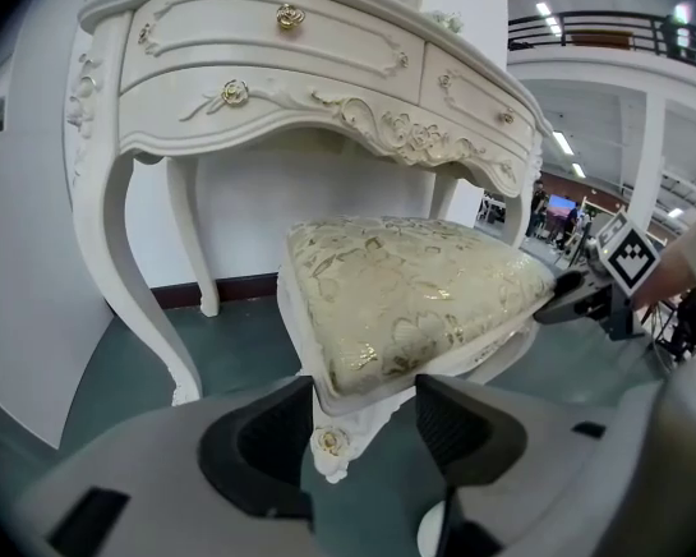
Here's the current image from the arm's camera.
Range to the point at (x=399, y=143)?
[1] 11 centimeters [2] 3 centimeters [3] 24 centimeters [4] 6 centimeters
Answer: [3]
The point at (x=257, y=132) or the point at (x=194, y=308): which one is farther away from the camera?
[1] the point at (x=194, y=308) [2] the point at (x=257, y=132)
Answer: [1]
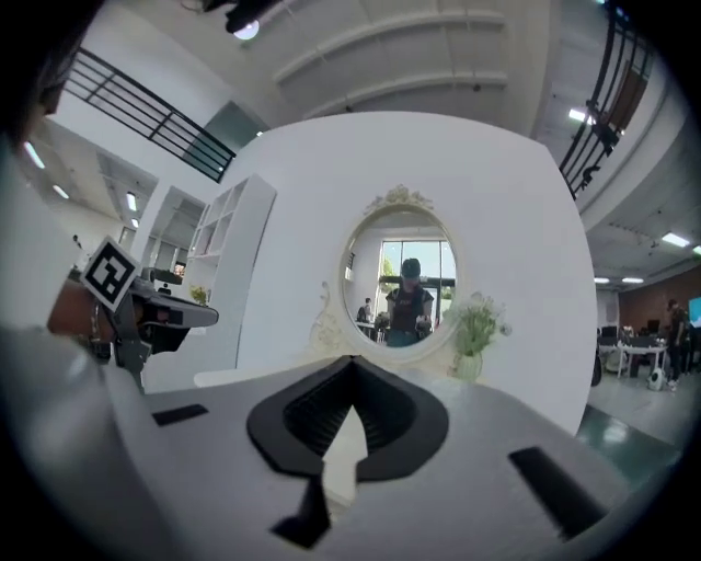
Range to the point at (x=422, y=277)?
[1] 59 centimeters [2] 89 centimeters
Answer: [1]
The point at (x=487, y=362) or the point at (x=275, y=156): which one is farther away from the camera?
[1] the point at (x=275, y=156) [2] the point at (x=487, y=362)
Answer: [1]
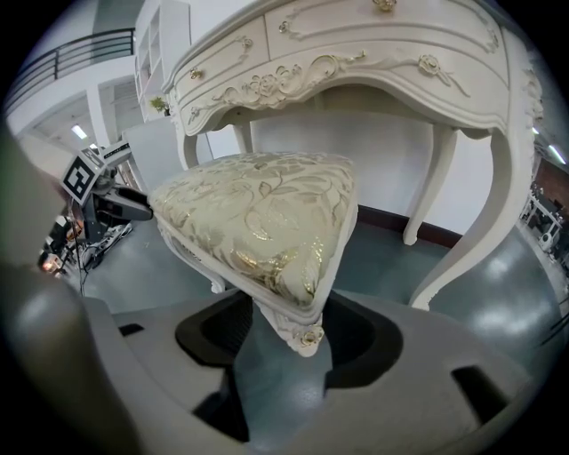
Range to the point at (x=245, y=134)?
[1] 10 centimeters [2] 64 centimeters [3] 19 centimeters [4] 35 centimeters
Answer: [2]
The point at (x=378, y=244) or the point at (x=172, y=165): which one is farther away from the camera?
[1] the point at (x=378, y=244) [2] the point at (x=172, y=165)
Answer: [2]
